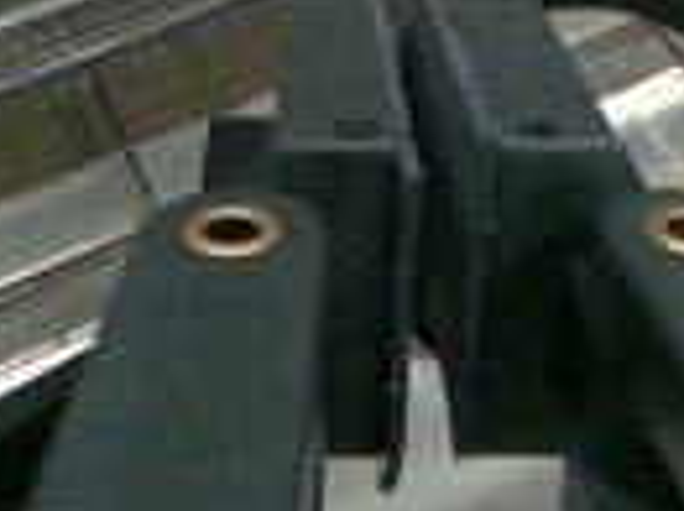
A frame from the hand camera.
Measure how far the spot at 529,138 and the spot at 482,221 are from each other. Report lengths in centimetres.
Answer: approx. 0.7 centimeters
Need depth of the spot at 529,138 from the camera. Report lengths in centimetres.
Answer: approx. 8.5 centimeters
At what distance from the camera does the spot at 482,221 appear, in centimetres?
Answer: approx. 8.4 centimeters
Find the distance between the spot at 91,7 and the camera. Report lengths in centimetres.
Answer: approx. 12.2 centimeters
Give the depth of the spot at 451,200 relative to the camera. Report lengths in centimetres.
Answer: approx. 9.1 centimeters
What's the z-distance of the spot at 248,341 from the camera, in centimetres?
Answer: approx. 6.7 centimeters
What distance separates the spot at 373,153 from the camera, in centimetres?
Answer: approx. 8.4 centimeters
